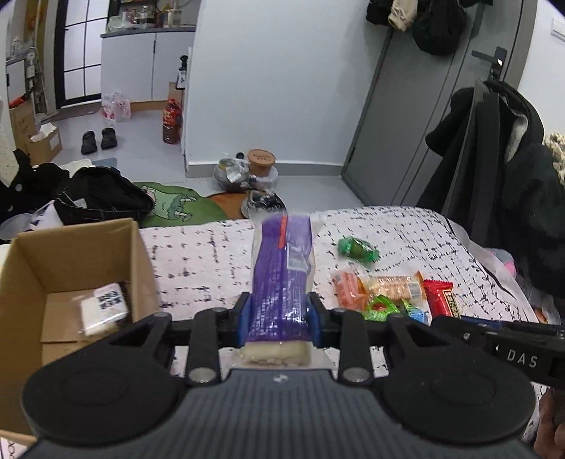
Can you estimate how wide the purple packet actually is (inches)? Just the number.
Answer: 1.3
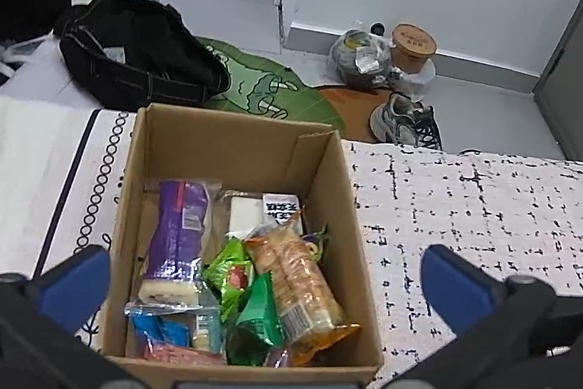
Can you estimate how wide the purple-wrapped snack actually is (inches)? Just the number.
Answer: 1.4
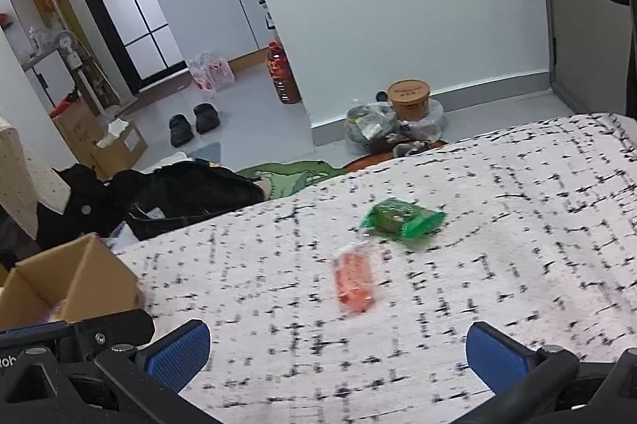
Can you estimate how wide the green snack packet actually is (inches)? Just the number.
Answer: 1.2
